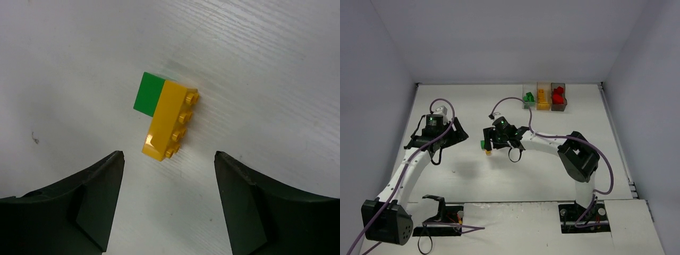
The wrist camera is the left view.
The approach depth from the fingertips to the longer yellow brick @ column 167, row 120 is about 2.8 cm.
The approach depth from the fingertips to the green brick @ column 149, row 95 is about 4.5 cm.
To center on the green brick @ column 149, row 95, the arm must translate left.
